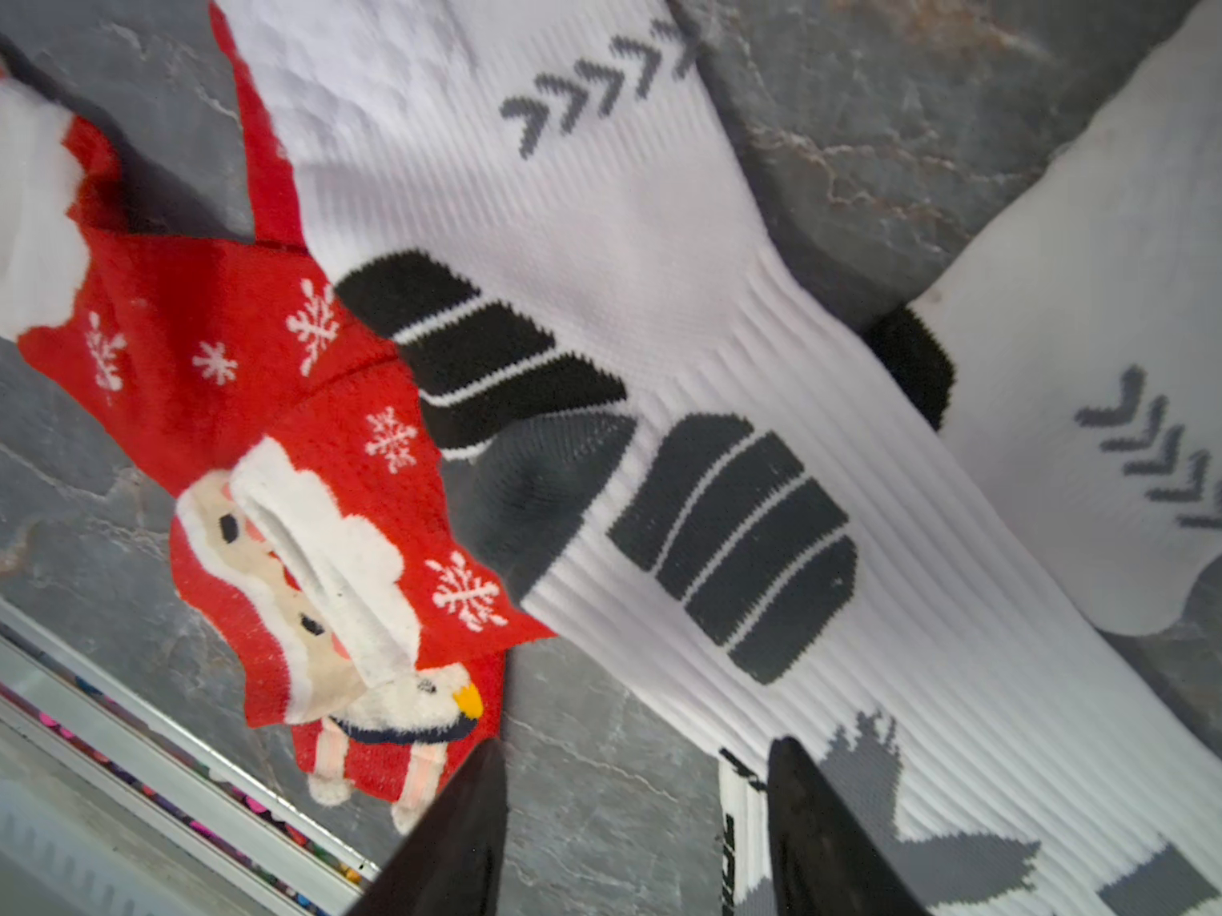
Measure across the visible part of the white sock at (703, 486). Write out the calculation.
Physical size ≈ 9.0 cm
Edge pixels: (535, 614), (873, 358)
Size in pixels = √((873 - 535)² + (614 - 358)²) = 424 px
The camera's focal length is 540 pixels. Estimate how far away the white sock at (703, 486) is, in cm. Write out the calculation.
Depth = focal length · physical size / size in pixels = 540 · 9.0 / 424 = 11.5 cm
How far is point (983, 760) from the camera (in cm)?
13.9
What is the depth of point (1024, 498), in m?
0.128
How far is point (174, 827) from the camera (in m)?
0.223
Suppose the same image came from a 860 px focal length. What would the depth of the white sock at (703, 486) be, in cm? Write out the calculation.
Depth = focal length · physical size / size in pixels = 860 · 9.0 / 424 = 18.3 cm
